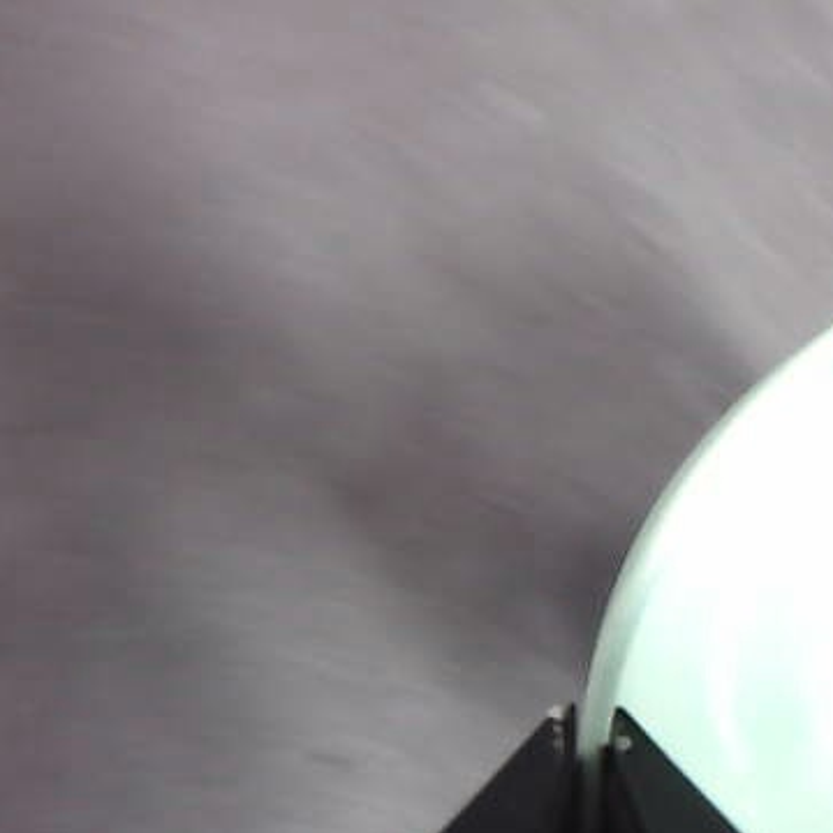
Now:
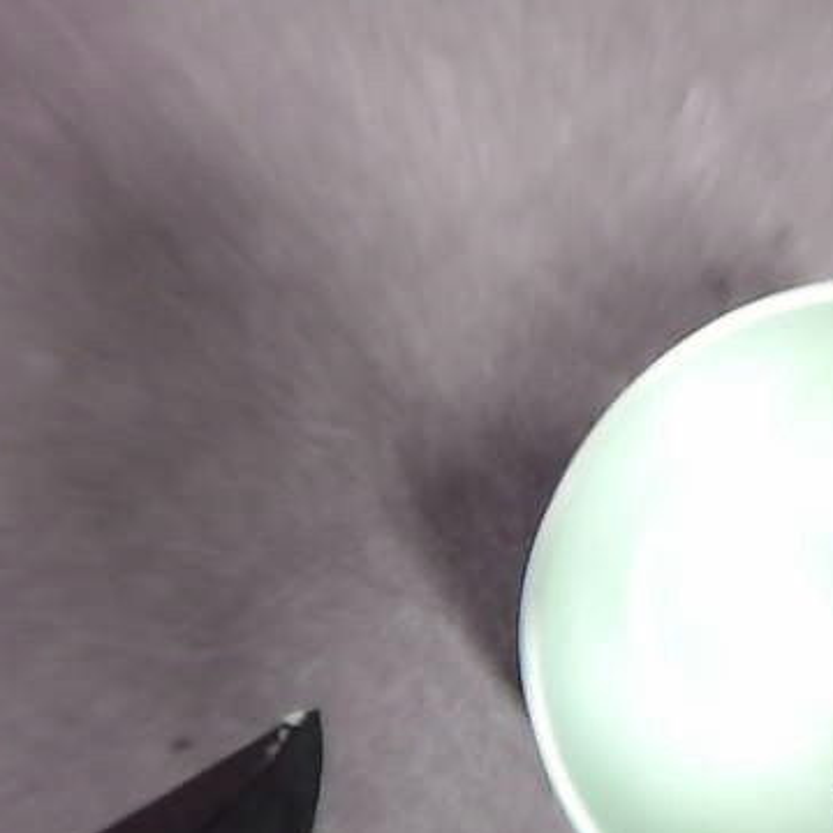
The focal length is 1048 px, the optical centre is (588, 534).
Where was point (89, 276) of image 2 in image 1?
[307, 321]
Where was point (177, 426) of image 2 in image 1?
[366, 466]
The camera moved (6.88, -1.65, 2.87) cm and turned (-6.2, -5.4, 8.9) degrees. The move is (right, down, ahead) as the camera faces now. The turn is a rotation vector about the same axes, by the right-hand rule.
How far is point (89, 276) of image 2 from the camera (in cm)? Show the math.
In image 1: (307, 321)
Lens distortion: small
Without the rotation = (307, 321) rotated by (6.2, 5.4, -8.9) degrees = (366, 246)
Parallax in x = 366 - 89 = 277 px
Pixels from centre = 366 - 588 = -222 px
Depth = (focal length * move right - pixels from centre * move ahead) / parallax = (1048 * 6.88 - (-222) * 2.87) / 277 = (7210.24 - (-637.14)) / 277 = 7847.38 / 277 = 28.3 cm
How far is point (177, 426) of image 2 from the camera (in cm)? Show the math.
In image 1: (366, 466)
Lens distortion: small
Without the rotation = (366, 466) rotated by (6.2, 5.4, -8.9) degrees = (449, 381)
Parallax in x = 449 - 177 = 272 px
Pixels from centre = 449 - 588 = -139 px
Depth = (focal length * move right - pixels from centre * move ahead) / parallax = (1048 * 6.88 - (-139) * 2.87) / 272 = (7210.24 - (-398.93)) / 272 = 7609.17 / 272 = 28.0 cm
